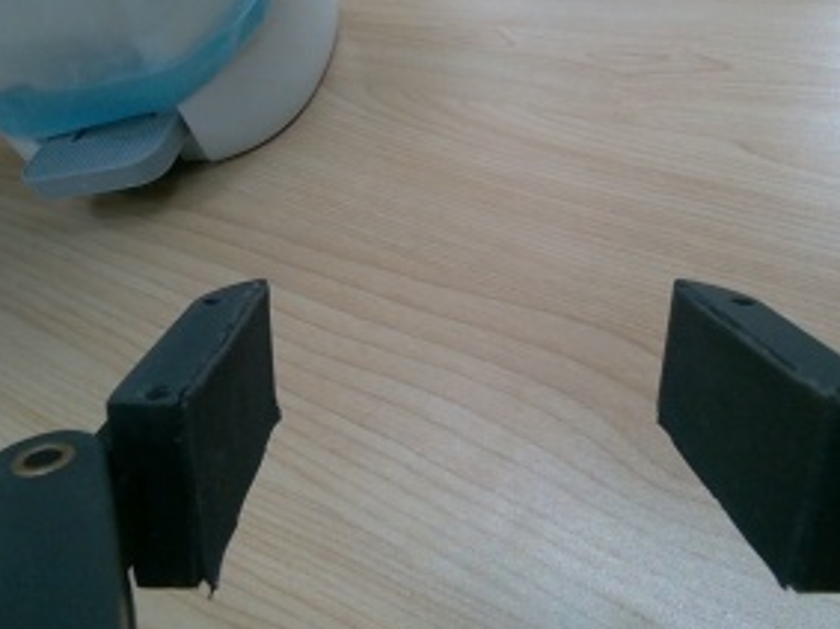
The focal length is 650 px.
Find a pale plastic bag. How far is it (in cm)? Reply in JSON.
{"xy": [51, 22], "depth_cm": 22.8}
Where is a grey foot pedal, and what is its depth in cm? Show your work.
Position in the image: (102, 158)
Opposite edges: (26, 180), (184, 140)
Span in pixels = sqrt((184 - 26)^2 + (180 - 140)^2) = 163 px
Actual span: about 6.7 cm
Distance from the camera = focal length * actual span / span in pixels = 650 * 6.7 / 163 = 26.7 cm
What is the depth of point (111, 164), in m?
0.262
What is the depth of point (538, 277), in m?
0.214
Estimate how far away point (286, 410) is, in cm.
20.1
